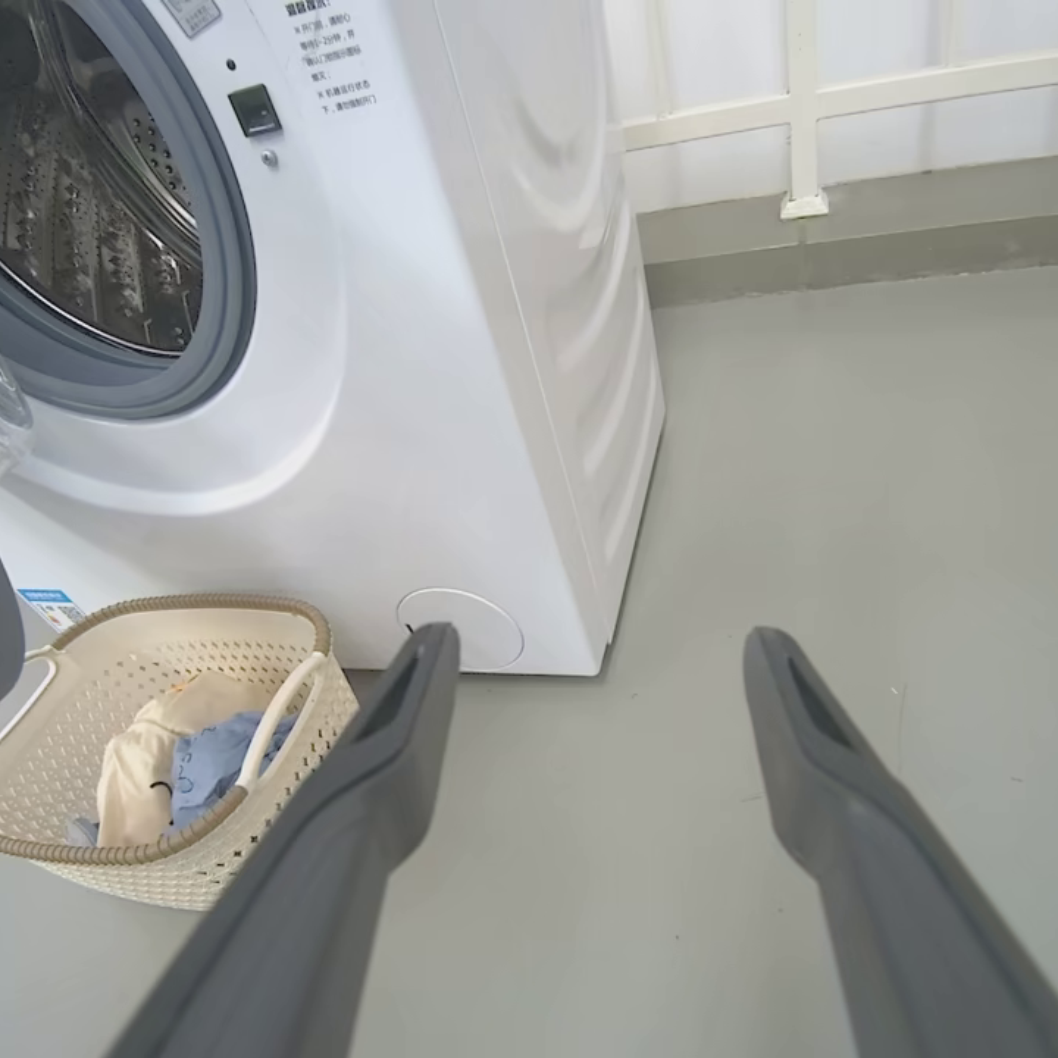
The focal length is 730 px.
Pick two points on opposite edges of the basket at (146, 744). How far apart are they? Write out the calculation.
Actual size ≈ 22.5 cm
Edge pixels: (54, 872), (255, 597)
Size in the image = √((255 − 54)² + (872 − 597)²) = 341 px
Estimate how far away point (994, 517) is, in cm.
62.5
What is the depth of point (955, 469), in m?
0.683
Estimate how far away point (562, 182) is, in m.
0.488
